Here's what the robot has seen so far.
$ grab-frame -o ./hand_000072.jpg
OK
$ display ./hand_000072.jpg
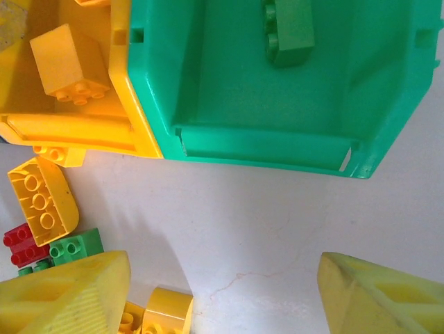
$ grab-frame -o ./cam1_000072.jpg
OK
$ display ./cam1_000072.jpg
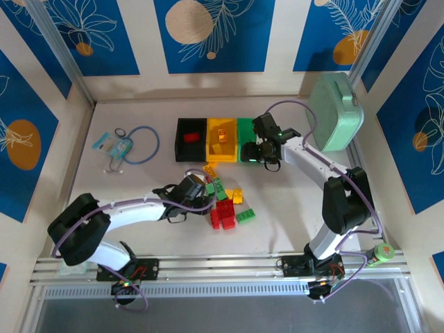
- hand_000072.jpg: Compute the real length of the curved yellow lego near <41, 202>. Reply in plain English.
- It measures roughly 6.5 centimeters.
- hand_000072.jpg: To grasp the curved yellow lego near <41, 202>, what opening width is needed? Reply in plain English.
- 3.8 centimeters
